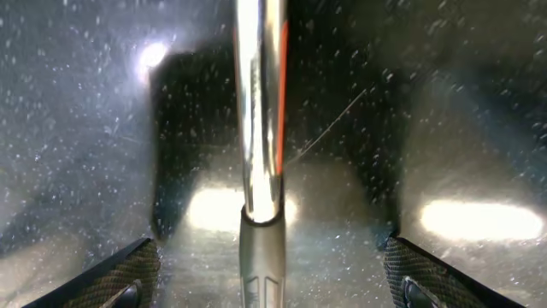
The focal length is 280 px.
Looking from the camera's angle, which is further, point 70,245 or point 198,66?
point 70,245

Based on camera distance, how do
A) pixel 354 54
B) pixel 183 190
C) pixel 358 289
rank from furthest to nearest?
pixel 358 289, pixel 183 190, pixel 354 54

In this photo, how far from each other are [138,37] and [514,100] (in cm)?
10.2

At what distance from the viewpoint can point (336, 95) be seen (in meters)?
0.077

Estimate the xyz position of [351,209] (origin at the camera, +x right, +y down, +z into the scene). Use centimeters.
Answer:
(2.7, 1.8, 9.7)

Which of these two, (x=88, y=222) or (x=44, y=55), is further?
(x=88, y=222)

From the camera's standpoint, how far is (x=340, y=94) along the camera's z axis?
0.253 ft

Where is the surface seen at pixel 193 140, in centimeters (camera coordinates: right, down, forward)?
(-2.5, -0.5, 8.6)

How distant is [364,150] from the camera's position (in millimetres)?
86

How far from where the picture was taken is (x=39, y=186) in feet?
0.320

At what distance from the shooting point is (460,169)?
87mm

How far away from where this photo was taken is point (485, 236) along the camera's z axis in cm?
10.0

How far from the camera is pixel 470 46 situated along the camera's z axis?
6.9 centimetres

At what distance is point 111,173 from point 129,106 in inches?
1.07

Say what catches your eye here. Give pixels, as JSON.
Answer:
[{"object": "chrome shaft", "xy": [259, 128]}]

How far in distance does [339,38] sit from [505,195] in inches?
3.01

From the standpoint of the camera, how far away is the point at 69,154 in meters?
0.090
